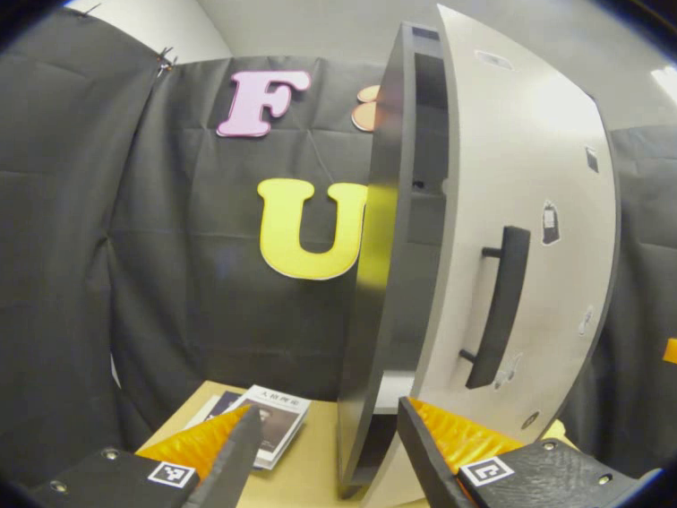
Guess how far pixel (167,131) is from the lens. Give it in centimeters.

Maybe 79.0 centimeters.

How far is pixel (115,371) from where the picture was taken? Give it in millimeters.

Depth: 732 millimeters.

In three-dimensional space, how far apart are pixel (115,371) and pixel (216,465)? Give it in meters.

Best guess: 1.097 meters.

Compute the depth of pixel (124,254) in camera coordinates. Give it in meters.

0.749 meters, roughly.

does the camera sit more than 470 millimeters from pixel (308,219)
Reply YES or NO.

YES

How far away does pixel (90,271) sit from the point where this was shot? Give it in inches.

The camera is 25.0 inches from pixel (90,271).

